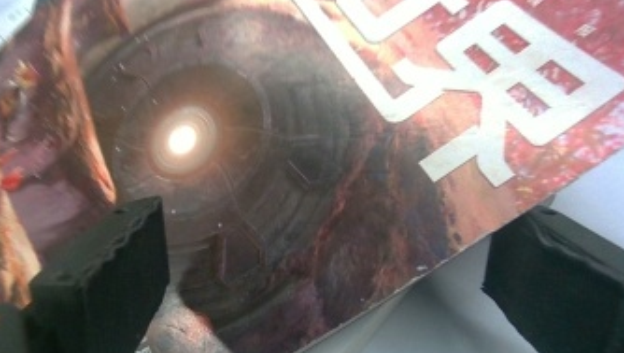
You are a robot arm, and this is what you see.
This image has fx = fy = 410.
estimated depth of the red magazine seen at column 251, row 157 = 125 millimeters.
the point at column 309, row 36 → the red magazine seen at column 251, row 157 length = 46 millimeters.
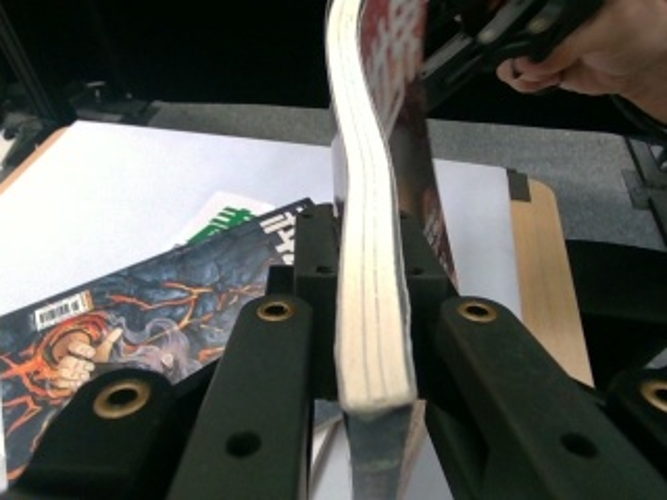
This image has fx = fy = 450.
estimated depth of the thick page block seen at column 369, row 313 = 66 millimeters.
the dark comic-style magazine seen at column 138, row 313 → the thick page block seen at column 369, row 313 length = 297 millimeters.
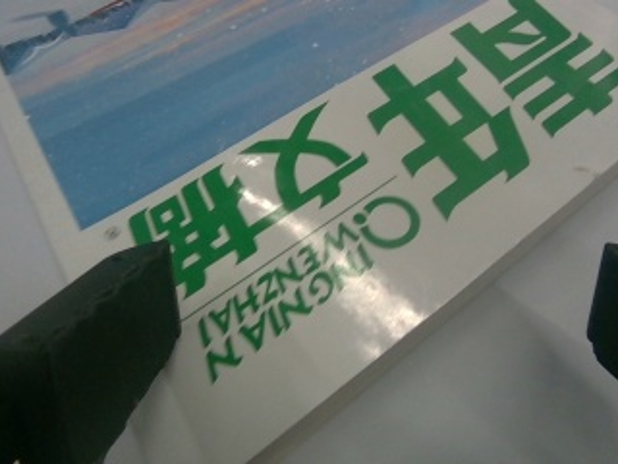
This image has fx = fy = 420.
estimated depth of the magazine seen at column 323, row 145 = 111 millimeters.
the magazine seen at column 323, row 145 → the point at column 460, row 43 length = 60 millimeters.
